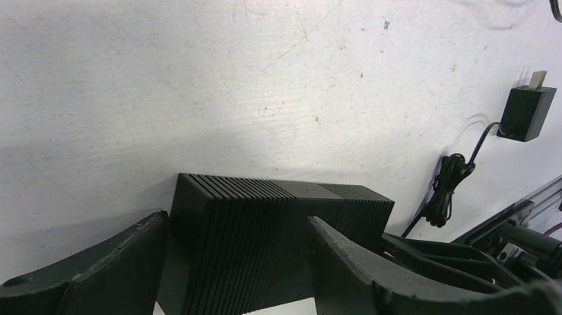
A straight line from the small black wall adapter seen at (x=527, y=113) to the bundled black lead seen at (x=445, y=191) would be 5 in long.
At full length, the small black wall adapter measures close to 3 in.
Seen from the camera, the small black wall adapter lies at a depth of 12 in.
